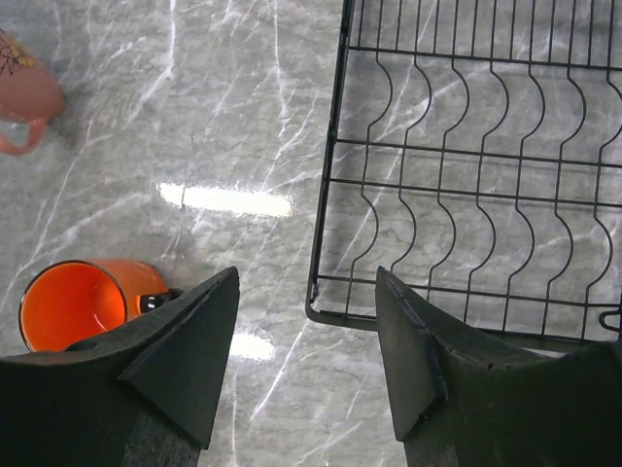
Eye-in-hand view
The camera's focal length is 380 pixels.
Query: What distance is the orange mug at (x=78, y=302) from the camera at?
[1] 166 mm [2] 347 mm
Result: [2] 347 mm
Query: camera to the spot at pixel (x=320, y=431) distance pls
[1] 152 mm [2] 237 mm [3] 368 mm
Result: [3] 368 mm
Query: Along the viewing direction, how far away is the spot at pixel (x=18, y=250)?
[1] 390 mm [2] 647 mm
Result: [1] 390 mm
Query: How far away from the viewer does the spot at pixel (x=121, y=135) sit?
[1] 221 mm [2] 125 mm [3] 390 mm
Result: [3] 390 mm
